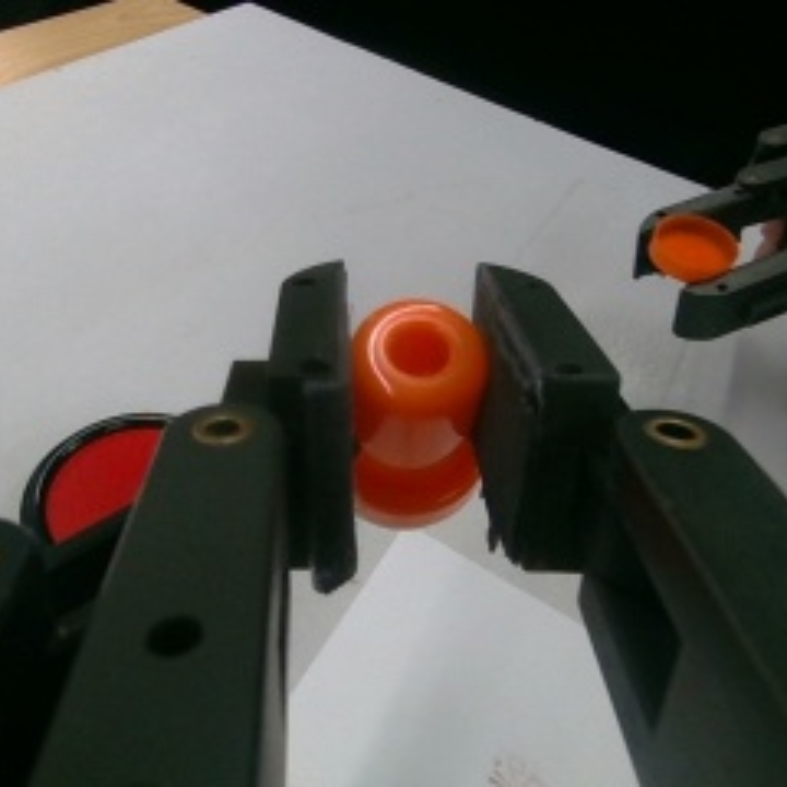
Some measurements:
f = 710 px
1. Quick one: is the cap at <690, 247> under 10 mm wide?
no
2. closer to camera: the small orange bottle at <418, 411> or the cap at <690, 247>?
the small orange bottle
